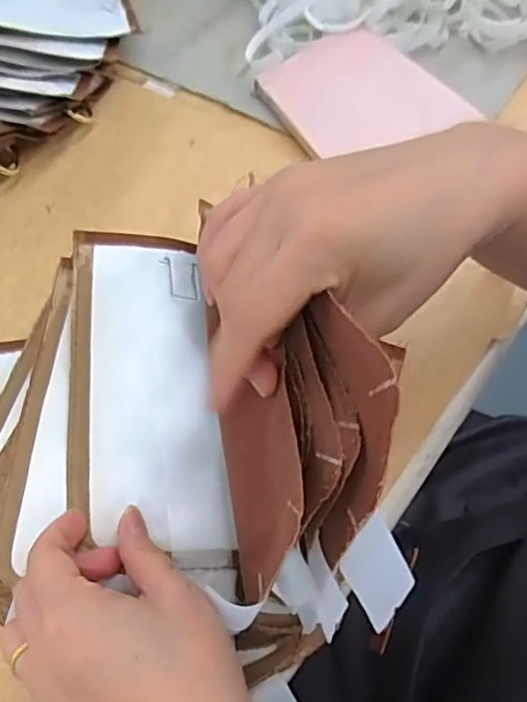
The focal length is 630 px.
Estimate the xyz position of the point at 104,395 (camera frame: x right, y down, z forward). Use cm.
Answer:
(-8.4, 2.4, 31.9)

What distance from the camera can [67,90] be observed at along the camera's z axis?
478mm

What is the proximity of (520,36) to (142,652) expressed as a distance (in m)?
0.546

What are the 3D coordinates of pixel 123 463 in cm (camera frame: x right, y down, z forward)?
(-7.3, 5.9, 31.1)

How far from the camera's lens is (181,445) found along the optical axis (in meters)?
0.323

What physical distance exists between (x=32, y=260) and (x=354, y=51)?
0.960ft

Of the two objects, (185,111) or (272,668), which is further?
(185,111)

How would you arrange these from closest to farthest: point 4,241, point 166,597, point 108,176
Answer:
1. point 166,597
2. point 4,241
3. point 108,176

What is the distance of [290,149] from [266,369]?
0.277 meters

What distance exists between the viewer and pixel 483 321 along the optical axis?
43.7 centimetres

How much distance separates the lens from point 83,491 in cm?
30.1

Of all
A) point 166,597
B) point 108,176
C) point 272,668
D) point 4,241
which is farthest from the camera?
point 108,176

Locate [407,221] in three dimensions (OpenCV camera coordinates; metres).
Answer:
(0.049, -0.043, 0.245)

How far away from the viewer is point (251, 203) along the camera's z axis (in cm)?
26.7

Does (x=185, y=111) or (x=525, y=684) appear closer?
(x=525, y=684)

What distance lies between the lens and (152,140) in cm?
50.6

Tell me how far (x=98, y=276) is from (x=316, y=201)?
0.151 m

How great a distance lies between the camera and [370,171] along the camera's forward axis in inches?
9.92

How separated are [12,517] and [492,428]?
39.2 cm

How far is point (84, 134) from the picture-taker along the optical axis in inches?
19.75

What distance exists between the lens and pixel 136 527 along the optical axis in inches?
11.08
